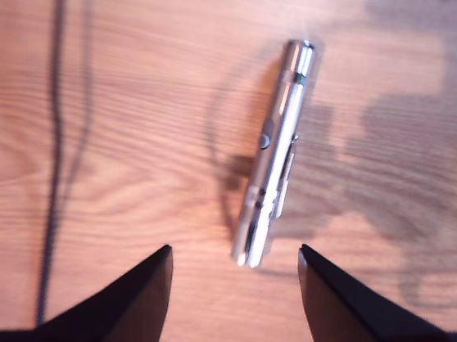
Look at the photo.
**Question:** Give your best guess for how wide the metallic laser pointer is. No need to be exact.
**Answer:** 18 mm.

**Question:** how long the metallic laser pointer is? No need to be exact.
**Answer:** 112 mm.

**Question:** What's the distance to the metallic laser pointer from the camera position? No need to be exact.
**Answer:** 180 mm.

